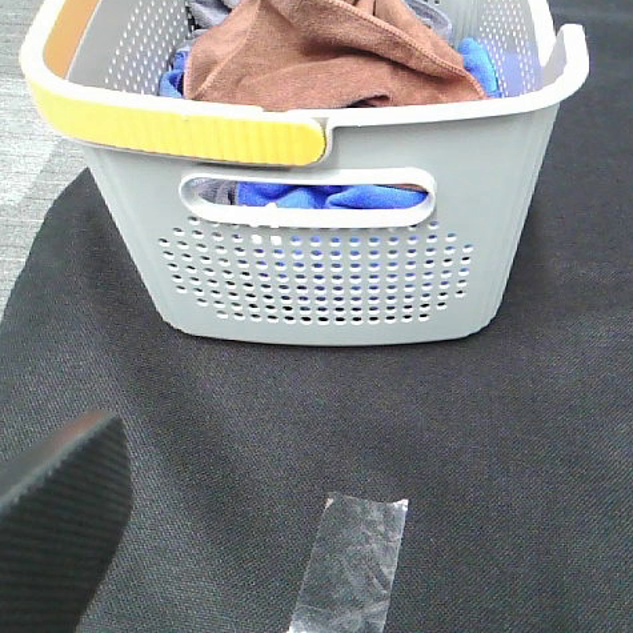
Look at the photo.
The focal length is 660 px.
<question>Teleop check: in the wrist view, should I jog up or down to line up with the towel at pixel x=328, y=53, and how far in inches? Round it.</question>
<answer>up 2 in</answer>
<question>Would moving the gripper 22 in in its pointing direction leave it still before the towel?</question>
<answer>no</answer>
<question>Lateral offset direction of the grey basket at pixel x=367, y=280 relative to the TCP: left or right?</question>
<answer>left</answer>
